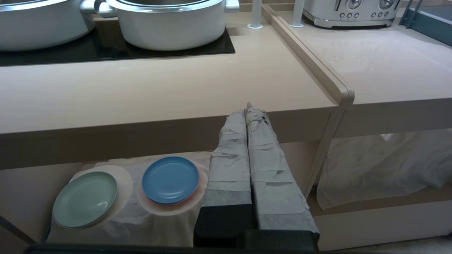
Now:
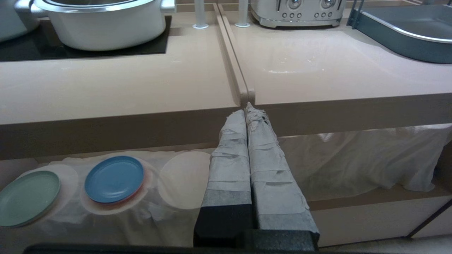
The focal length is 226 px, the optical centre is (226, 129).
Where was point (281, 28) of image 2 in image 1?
[337, 28]
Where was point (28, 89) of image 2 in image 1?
[116, 89]
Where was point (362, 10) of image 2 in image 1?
[419, 10]
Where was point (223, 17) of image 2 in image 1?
[278, 17]
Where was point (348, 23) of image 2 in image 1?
[400, 23]
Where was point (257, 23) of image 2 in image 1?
[311, 23]
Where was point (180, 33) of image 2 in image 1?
[238, 33]
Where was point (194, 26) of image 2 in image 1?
[249, 26]
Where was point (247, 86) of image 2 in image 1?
[345, 85]
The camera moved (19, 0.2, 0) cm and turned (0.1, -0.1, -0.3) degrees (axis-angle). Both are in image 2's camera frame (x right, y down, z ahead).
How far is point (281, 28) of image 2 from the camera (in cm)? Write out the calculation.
Same point in image 1: (337, 28)
Lens distortion: small
With the camera's turn undone = (337, 28) rotated by (-0.1, 0.1, 0.3) degrees = (338, 29)
Shift in x = 338 − 281 = 57 px
Pixels from centre = 338 − 226 = 112 px
Depth = (focal length × move right − pixels from centre × move ahead) ÷ shift = (226 × 19 − 112 × 0) ÷ 57 = (4294 − 0) ÷ 57 = 4294 ÷ 57 = 75.3 cm
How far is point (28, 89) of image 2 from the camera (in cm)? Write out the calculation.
Same point in image 1: (116, 89)
Lens distortion: small
With the camera's turn undone = (116, 89) rotated by (-0.1, 0.1, 0.3) degrees = (117, 89)
Shift in x = 117 − 28 = 89 px
Pixels from centre = 117 − 226 = -109 px
Depth = (focal length × move right − pixels from centre × move ahead) ÷ shift = (226 × 19 − (-109) × 0) ÷ 89 = (4294 − 0) ÷ 89 = 4294 ÷ 89 = 48.2 cm
